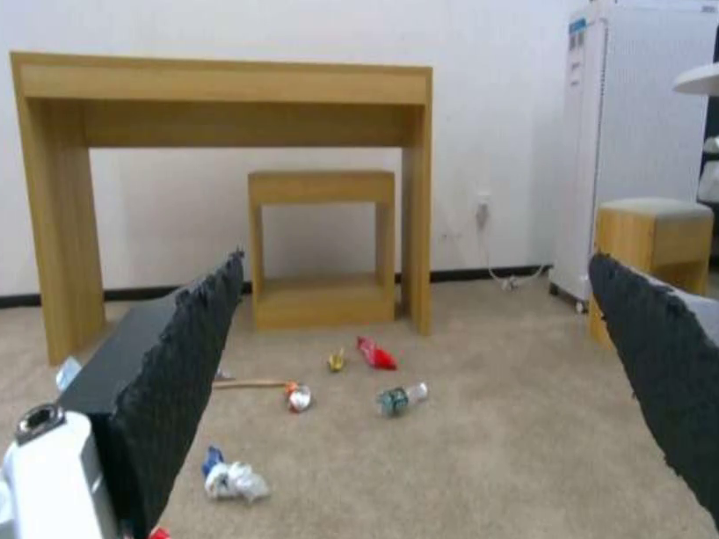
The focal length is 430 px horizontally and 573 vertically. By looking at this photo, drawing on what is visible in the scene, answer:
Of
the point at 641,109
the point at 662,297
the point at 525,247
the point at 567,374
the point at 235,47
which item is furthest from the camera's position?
the point at 525,247

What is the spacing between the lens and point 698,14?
1.68 m

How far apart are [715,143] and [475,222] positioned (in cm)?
149.5

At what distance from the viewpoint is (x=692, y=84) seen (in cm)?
125.6

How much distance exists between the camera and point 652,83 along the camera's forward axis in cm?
169.1

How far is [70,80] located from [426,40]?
1.51 metres

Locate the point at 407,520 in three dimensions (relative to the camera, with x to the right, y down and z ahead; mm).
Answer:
(98, 385, 852)

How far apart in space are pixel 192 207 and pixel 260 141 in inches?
20.13

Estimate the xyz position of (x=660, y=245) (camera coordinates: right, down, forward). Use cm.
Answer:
(103.8, -6.1, 138.5)

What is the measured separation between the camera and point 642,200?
5.133 feet

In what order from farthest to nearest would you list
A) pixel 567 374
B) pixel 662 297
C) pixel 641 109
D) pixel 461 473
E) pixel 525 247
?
pixel 525 247
pixel 641 109
pixel 567 374
pixel 461 473
pixel 662 297

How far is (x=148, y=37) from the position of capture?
6.389 feet

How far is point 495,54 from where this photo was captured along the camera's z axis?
7.123ft

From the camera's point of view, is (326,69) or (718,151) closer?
(326,69)

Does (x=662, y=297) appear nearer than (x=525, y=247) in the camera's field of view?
Yes

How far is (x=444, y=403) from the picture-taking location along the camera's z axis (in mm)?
1227

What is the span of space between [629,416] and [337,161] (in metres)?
1.52

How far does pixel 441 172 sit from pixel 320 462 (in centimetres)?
151.7

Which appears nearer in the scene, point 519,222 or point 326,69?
point 326,69

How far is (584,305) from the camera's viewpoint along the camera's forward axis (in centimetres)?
184.1

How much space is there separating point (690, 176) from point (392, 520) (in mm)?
1812

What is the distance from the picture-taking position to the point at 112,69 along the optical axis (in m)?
1.40

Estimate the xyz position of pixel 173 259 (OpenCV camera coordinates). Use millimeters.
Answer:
(-904, -34, 2102)
